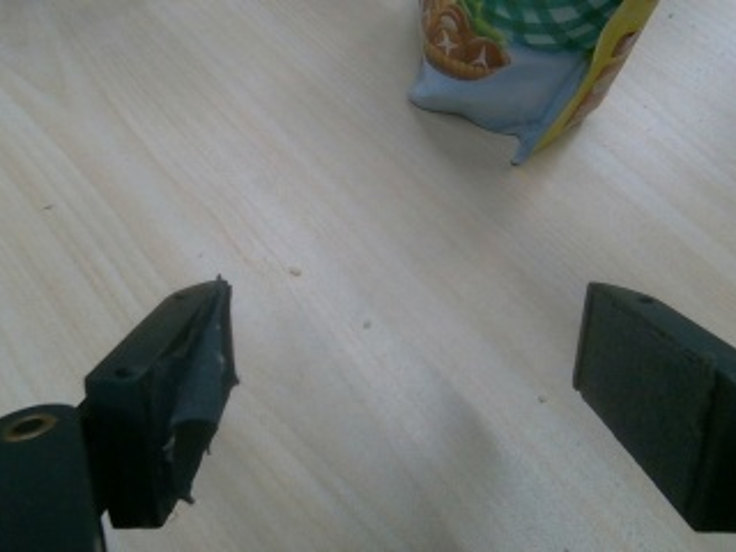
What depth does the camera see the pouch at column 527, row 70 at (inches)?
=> I'd say 5.8 in.
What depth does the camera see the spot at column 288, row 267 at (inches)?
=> I'd say 5.9 in.
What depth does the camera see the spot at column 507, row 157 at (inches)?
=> I'd say 7.1 in.
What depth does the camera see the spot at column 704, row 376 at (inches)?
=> I'd say 2.8 in.
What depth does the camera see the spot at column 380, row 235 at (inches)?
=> I'd say 6.2 in.
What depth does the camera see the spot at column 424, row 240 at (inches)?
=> I'd say 6.3 in.
